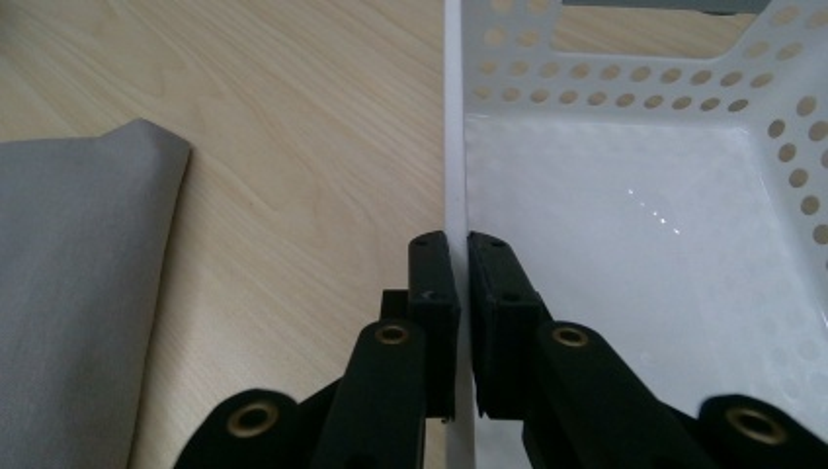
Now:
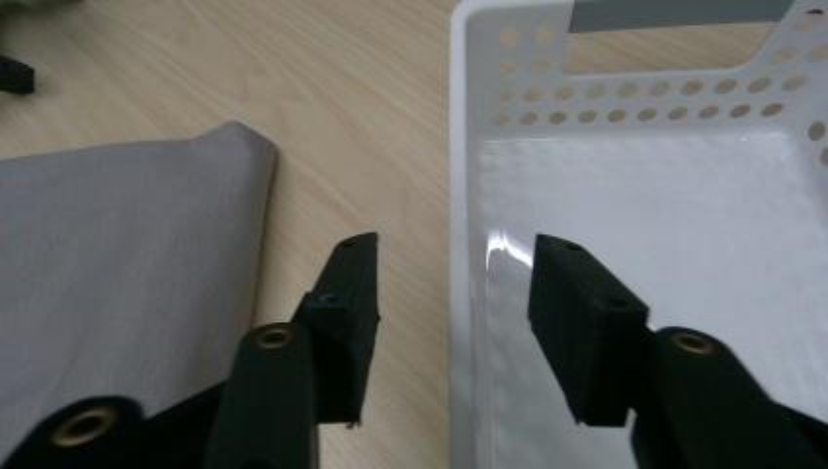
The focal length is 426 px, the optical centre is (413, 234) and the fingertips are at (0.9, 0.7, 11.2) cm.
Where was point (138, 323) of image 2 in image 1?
[18, 328]
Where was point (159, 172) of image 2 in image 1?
[56, 172]
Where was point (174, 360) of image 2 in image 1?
[56, 364]
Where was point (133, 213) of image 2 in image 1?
[24, 215]
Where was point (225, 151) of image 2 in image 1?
[129, 150]
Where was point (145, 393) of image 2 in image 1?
[20, 399]
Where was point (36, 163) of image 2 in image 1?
out of view
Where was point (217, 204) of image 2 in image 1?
[115, 204]
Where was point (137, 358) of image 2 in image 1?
[13, 364]
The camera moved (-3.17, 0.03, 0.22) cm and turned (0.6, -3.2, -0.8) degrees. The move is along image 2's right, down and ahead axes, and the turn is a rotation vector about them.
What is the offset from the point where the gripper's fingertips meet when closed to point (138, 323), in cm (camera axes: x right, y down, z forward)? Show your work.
In image 1: (18, 328)
Lens distortion: small
Corrected for the turn = (18, 328) rotated by (-0.6, 3.2, 0.8) degrees = (58, 323)
Shift in x = 58 - 138 = -80 px
Pixels from centre = 58 - 413 = -355 px
Depth = (focal length * move right - pixels from centre * move ahead) / shift = (426 * (-3.17) - (-355) * 0.22) / (-80) = (-1350.42 - (-78.1)) / (-80) = -1272.32 / (-80) = 15.9 cm
Right of the camera ≈ -10.4 cm
Down from the camera ≈ 3.4 cm
Offset = (right, down, depth) - fingertips = (-10.4, 3.4, 15.9) - (0.9, 0.7, 11.2) = (-11.3, 2.7, 4.7) cm
If I closed now, would that point be between the fingertips? no
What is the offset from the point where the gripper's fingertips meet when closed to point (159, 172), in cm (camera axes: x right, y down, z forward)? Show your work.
In image 1: (56, 172)
Lens distortion: small
Corrected for the turn = (56, 172) rotated by (-0.6, 3.2, 0.8) degrees = (96, 175)
Shift in x = 96 - 159 = -63 px
Pixels from centre = 96 - 413 = -317 px
Depth = (focal length * move right - pixels from centre * move ahead) / shift = (426 * (-3.17) - (-317) * 0.22) / (-63) = (-1350.42 - (-69.74)) / (-63) = -1280.68 / (-63) = 20.3 cm
Right of the camera = (x - centre x) * depth / focal length = (159 - 413) * 20.3 / 426 = -12.1 cm
Down from the camera = (y - centre y) * depth / focal length = (172 - 234) * 20.3 / 426 = -3.0 cm
Offset = (right, down, depth) - fingertips = (-12.1, -3.0, 20.3) - (0.9, 0.7, 11.2) = (-13.0, -3.7, 9.1) cm
If I closed now, would that point be between the fingertips? no
